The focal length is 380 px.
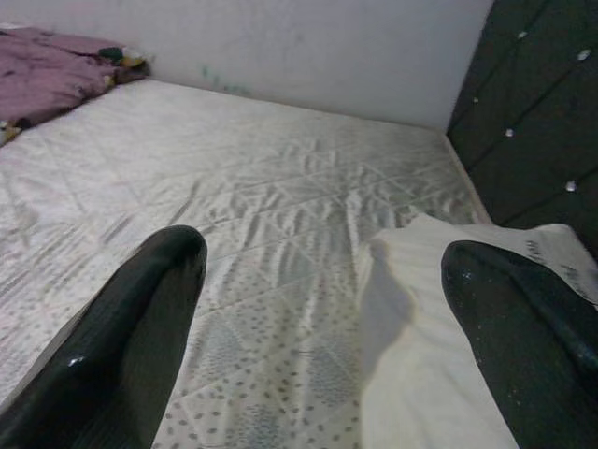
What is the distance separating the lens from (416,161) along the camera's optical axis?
1.035 meters

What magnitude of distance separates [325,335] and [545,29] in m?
0.747

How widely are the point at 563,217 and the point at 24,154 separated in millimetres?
1034

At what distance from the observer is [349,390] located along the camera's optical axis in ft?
1.539

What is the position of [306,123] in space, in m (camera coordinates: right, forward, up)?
(0.012, 1.156, 0.307)

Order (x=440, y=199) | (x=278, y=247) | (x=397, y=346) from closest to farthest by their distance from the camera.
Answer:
(x=397, y=346) < (x=278, y=247) < (x=440, y=199)

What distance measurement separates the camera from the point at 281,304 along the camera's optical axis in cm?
56.5

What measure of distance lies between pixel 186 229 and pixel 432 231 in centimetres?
49.6

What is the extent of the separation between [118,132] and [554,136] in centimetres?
94.5

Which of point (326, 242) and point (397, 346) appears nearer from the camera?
point (397, 346)

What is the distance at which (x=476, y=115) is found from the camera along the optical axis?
101.3cm

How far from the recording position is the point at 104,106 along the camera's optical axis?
105.6cm

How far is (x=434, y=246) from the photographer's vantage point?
0.497 meters

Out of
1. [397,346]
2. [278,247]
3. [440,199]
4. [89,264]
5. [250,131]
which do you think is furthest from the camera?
[250,131]

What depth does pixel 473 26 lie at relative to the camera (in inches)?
42.42

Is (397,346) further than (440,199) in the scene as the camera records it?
No

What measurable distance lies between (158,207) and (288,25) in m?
0.768

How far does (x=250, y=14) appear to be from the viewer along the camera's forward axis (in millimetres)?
1165

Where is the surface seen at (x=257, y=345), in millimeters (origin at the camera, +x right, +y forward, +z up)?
(-59, 501, -159)

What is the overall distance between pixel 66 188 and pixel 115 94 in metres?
0.537

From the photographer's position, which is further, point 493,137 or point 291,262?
point 493,137

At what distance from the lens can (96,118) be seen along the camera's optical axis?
989 millimetres

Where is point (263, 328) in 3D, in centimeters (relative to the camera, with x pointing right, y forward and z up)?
(-5.4, 52.3, -14.3)
